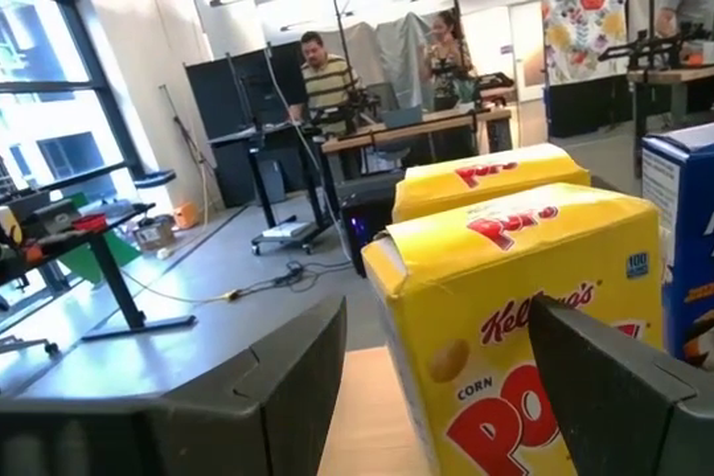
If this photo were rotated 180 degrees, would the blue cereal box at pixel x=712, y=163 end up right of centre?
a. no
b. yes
a
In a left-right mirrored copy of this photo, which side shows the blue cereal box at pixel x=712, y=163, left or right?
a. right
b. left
b
